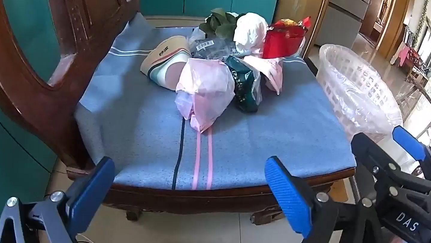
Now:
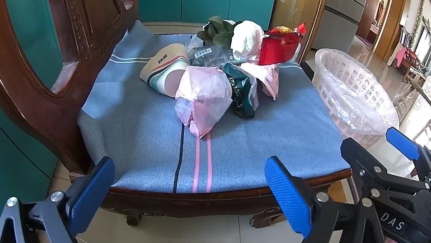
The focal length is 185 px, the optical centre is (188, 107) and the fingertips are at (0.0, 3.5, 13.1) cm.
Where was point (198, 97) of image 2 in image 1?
[199, 90]
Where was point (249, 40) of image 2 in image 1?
[252, 33]
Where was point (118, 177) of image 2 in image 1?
[116, 174]
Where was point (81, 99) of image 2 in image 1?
[79, 93]
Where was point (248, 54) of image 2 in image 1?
[251, 47]
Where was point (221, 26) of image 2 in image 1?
[224, 18]
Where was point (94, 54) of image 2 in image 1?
[93, 46]
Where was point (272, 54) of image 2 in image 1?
[276, 47]
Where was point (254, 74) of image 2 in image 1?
[257, 67]
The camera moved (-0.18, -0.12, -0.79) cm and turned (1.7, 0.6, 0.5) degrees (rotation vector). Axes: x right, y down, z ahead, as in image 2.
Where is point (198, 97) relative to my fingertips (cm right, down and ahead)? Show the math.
Same point in image 1: (199, 90)
Lens distortion: small
Without the rotation = (199, 90) rotated by (-1.7, -0.6, -0.5) degrees = (197, 95)
Shift in y = 95 - 97 = -2 px, too small to triangulate
Estimated depth ≈ 21.5 cm
Right of the camera = (x - centre x) × depth / focal length = (198 - 188) × 21.5 / 185 = 1.2 cm
Down from the camera = (y - centre y) × depth / focal length = (97 - 107) × 21.5 / 185 = -1.2 cm
From the fingertips = (right, down, depth) - fingertips = (1.2, -1.2, 21.5) - (0.0, 3.5, 13.1) = (1.2, -4.7, 8.4) cm
If I closed now, would that point be between the fingertips? no
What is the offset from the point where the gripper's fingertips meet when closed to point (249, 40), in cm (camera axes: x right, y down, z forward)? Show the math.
Same point in image 1: (252, 33)
Lens distortion: too large to triangulate
Estimated depth ≈ 23.8 cm
Right of the camera ≈ 8.5 cm
Down from the camera ≈ -9.3 cm
From the fingertips = (right, down, depth) - fingertips = (8.5, -9.3, 23.8) - (0.0, 3.5, 13.1) = (8.5, -12.8, 10.7) cm
If I closed now, would that point be between the fingertips? no
